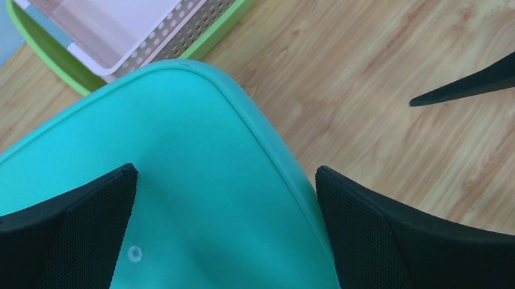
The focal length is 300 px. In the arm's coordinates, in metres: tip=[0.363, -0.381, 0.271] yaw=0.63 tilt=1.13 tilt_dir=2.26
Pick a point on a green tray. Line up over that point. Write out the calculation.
Green tray: pixel (71, 71)
Going straight down, the gripper lands at: (225, 170)
Error right in the image ≈ -0.231 m
Error up in the image ≈ 0.153 m
Image right, in the arm's axes = (cos(yaw), sin(yaw)) = (cos(0.63), sin(0.63)) = (0.808, 0.589)
Image up, in the arm's axes = (-sin(yaw), cos(yaw)) = (-0.589, 0.808)
Move = error right × image right + error up × image up = -0.231 × (0.808, 0.589) + 0.153 × (-0.589, 0.808) = (-0.277, -0.012) m
New position = tip + move = (0.363, -0.381) + (-0.277, -0.012) = (0.086, -0.393) m
Length of the move = √((-0.277)² + (-0.012)²) = 0.277 m
Lined up to begin with (within 0.02 m)? 0.277 ≥ 0.02, so no
